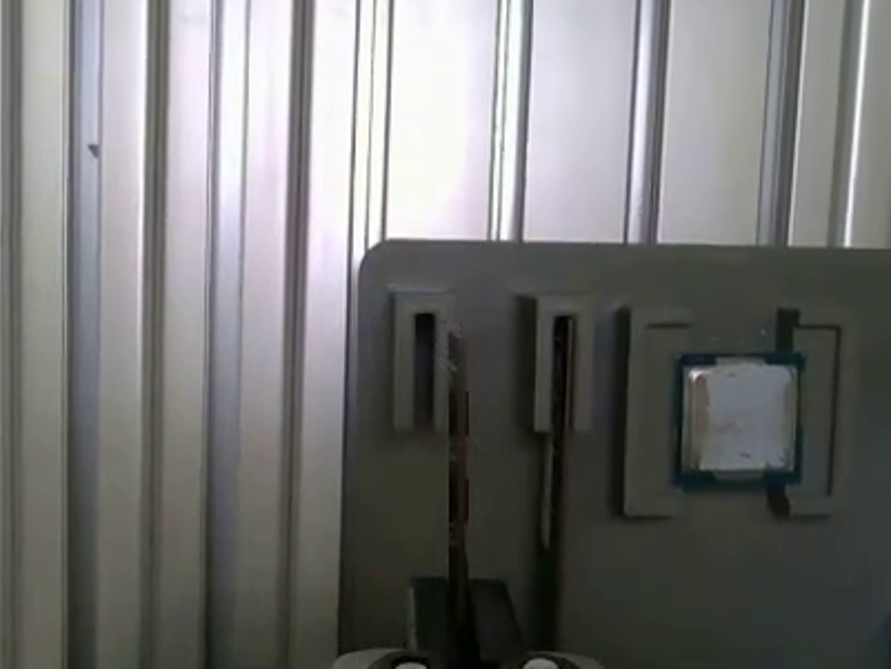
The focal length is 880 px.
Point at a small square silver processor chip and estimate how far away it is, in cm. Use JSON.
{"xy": [738, 401], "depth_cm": 23.6}
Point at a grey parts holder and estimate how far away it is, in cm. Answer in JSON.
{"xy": [774, 590], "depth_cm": 25.3}
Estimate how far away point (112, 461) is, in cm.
24.8
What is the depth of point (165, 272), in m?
0.244
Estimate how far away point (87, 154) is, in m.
0.241
